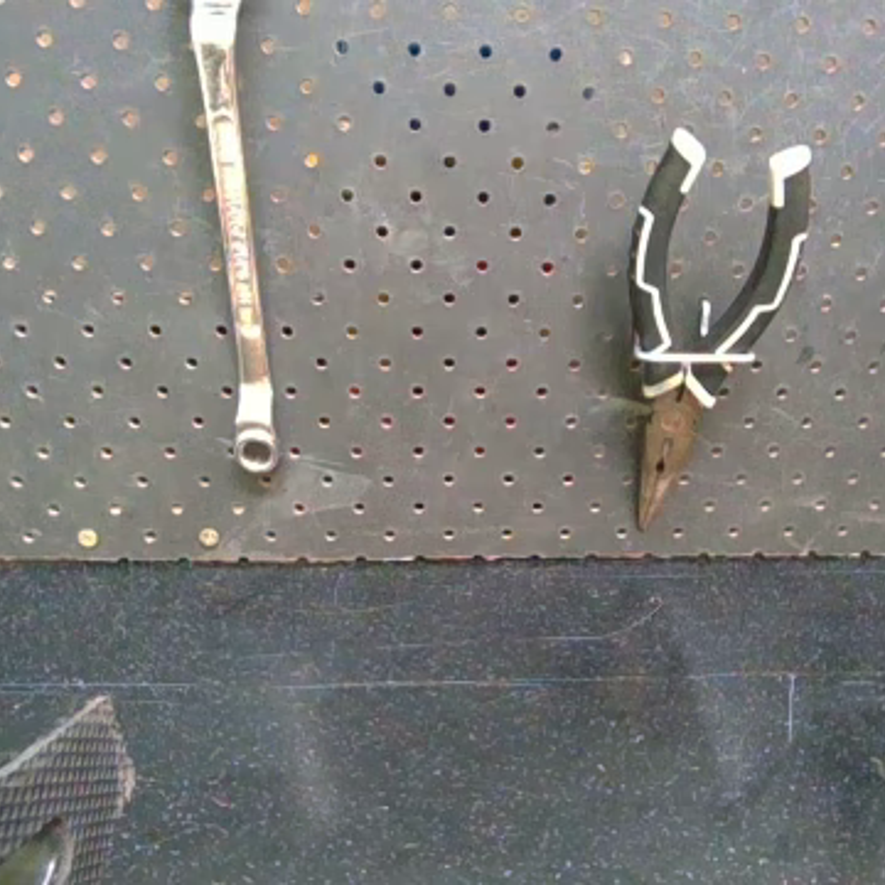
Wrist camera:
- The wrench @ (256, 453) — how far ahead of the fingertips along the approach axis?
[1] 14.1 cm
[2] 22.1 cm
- [2]
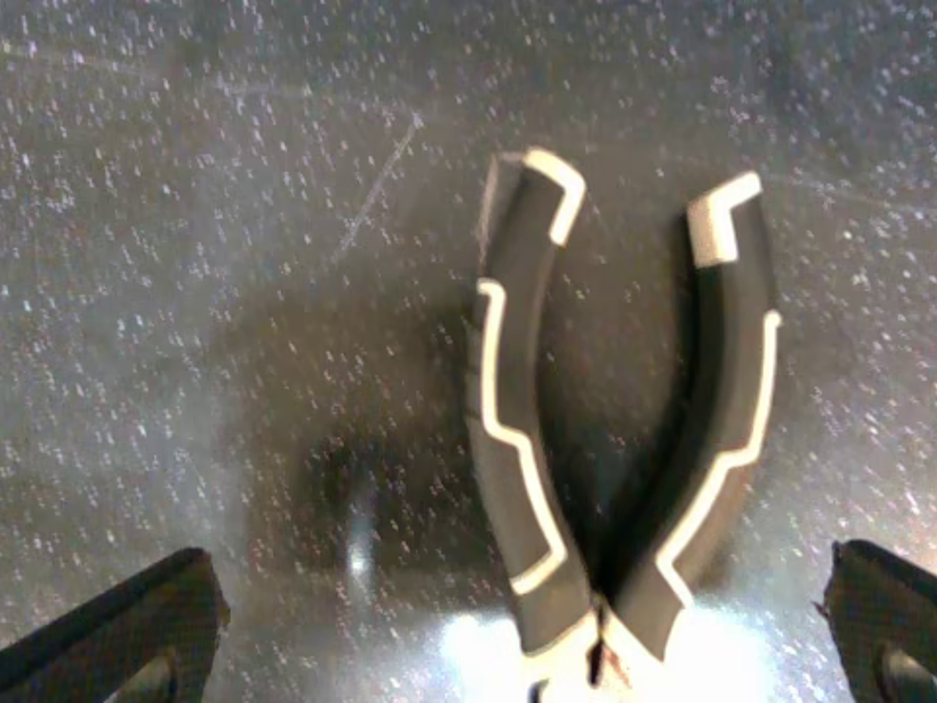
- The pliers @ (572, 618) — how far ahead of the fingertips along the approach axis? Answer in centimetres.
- 1.2 cm.
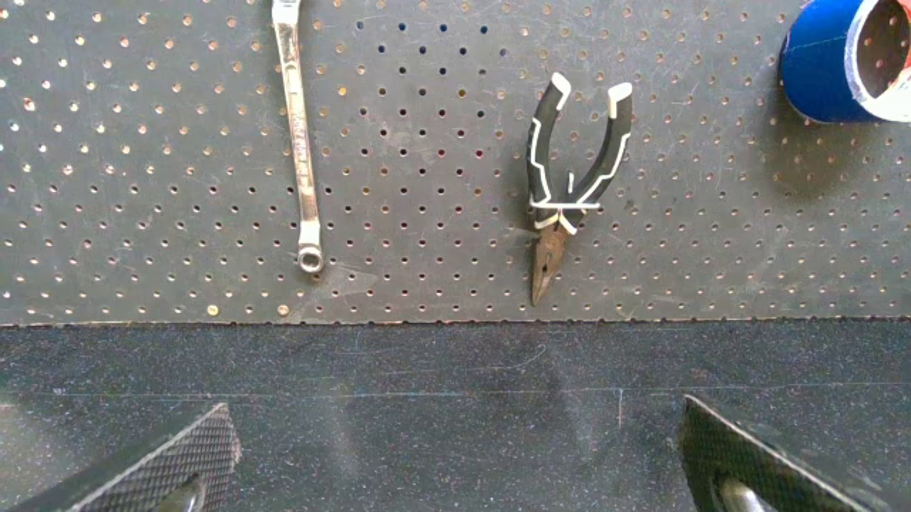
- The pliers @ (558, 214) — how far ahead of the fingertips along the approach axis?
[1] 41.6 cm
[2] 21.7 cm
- [2]
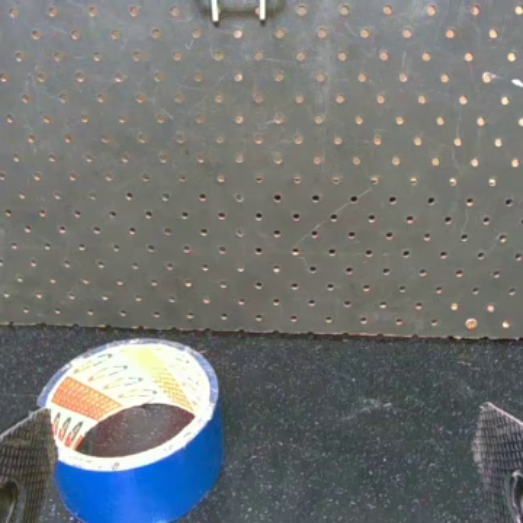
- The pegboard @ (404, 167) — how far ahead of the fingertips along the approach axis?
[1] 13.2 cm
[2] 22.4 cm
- [2]
